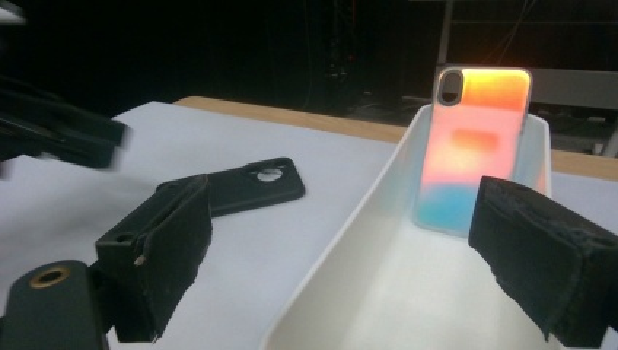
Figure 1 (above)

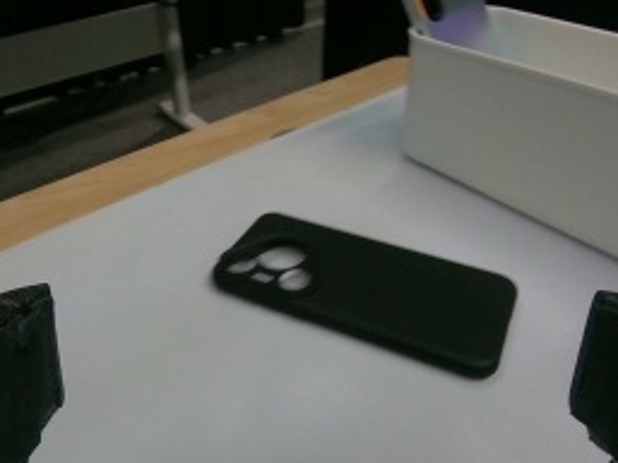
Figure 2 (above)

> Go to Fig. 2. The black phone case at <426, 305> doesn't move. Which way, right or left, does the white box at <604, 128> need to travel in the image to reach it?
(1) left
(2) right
(1) left
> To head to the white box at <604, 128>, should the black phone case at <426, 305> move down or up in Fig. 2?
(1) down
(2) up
(2) up
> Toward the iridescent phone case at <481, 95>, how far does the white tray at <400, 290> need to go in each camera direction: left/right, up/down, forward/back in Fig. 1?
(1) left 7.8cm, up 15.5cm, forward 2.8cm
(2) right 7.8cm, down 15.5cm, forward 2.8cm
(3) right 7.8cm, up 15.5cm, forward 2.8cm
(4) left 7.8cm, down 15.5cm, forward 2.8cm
(3) right 7.8cm, up 15.5cm, forward 2.8cm
